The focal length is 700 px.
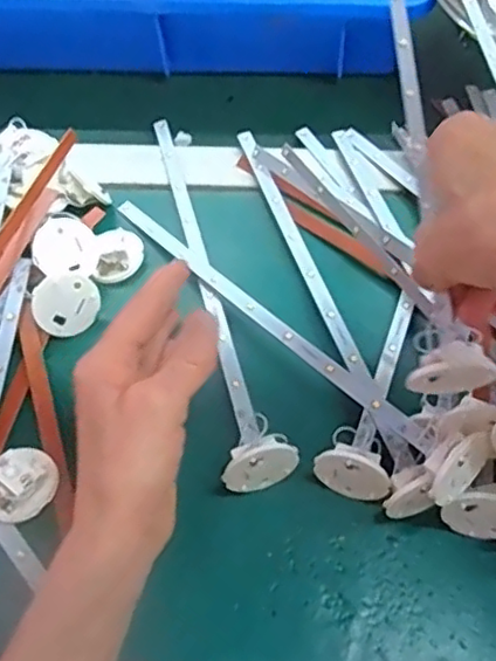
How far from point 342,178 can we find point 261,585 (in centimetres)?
27.6

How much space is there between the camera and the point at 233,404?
1.253 feet

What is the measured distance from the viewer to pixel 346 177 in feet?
1.591

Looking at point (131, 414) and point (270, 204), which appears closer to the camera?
point (131, 414)

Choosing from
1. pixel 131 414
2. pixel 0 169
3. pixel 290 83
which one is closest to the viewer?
pixel 131 414

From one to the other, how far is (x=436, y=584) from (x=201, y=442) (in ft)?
0.452

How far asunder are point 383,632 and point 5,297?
278mm

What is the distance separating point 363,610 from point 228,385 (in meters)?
0.132

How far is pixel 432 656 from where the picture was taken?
322mm

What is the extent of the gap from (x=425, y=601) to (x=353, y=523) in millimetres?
50

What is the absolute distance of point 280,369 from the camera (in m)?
0.430

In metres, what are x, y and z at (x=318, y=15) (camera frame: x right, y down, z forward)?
(0.052, -0.230, 0.502)

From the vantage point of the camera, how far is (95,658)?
30.1 cm

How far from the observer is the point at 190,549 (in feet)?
1.175

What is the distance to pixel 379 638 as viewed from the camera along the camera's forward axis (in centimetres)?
33.0

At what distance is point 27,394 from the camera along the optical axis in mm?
404

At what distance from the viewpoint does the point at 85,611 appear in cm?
29.3

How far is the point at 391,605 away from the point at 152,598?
0.115 metres

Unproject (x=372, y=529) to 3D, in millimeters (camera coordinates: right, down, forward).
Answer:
(64, 101, 357)

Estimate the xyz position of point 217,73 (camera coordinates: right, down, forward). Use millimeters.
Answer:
(-25, -207, 558)

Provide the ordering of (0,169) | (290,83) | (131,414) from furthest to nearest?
1. (290,83)
2. (0,169)
3. (131,414)

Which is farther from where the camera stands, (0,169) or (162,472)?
(0,169)

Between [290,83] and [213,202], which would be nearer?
[213,202]
